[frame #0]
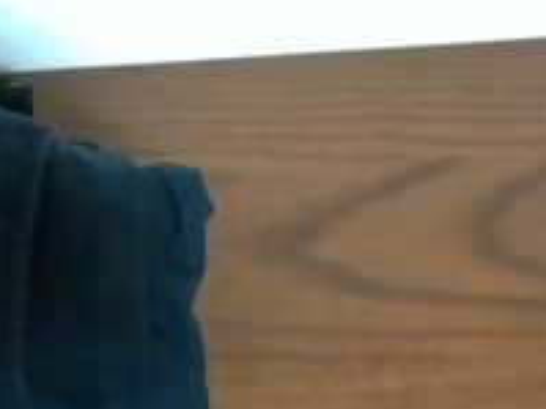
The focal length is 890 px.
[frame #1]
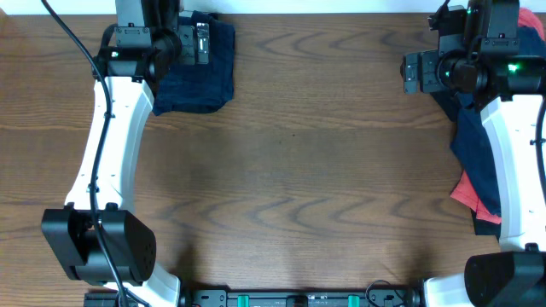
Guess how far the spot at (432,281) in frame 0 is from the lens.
43 cm from the camera.
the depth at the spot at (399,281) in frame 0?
Around 42 cm.
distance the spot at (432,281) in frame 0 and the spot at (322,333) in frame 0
Around 6 cm.
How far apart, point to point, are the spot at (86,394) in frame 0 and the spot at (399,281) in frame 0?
That's roughly 20 cm.
